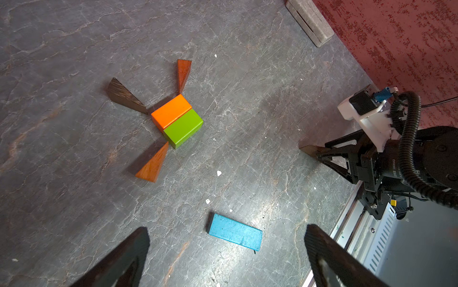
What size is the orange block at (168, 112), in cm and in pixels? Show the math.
Actual span ~ 6.2 cm
Edge pixels: (155, 124), (185, 99)
Span in pixels = sqrt((185 - 155)**2 + (124 - 99)**2) = 39 px
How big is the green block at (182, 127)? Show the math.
Actual span ~ 6.3 cm
Edge pixels: (168, 140), (198, 115)
Span in pixels = sqrt((198 - 168)**2 + (140 - 115)**2) = 39 px
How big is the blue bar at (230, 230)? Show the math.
Actual span ~ 9.1 cm
Edge pixels: (210, 223), (261, 241)
Span in pixels = sqrt((261 - 210)**2 + (241 - 223)**2) = 54 px
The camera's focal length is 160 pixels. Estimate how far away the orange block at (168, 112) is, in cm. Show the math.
Distance = focal length * actual span / span in pixels = 160 * 6.2 / 39 = 25.4 cm
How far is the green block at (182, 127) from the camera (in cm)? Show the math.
Distance = focal length * actual span / span in pixels = 160 * 6.3 / 39 = 25.8 cm
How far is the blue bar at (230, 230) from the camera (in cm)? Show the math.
Distance = focal length * actual span / span in pixels = 160 * 9.1 / 54 = 27.0 cm
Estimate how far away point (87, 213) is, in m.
0.22
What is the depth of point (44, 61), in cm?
25.0
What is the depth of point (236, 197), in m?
0.29
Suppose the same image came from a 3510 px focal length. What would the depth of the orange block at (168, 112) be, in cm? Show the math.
Distance = focal length * actual span / span in pixels = 3510 * 6.2 / 39 = 558.0 cm
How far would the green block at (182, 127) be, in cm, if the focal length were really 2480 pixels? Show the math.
Distance = focal length * actual span / span in pixels = 2480 * 6.3 / 39 = 400.6 cm
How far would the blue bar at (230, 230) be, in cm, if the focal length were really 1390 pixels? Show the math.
Distance = focal length * actual span / span in pixels = 1390 * 9.1 / 54 = 234.2 cm
